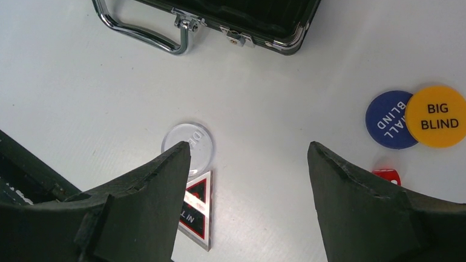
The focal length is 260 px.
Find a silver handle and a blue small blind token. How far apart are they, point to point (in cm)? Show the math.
Silver handle: pixel (186, 23), depth: about 22.1 cm
Blue small blind token: pixel (386, 125), depth: about 21.1 cm
Gap in the image plane: about 18.6 cm
Depth gap = 22.1 - 21.1 = 1.0 cm
Distance = sqrt(gap in the image plane^2 + depth gap^2) = sqrt(18.6^2 + 1.0^2) = 18.6 cm
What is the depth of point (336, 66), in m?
0.225
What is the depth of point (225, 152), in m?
0.238
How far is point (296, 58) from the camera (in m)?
0.232
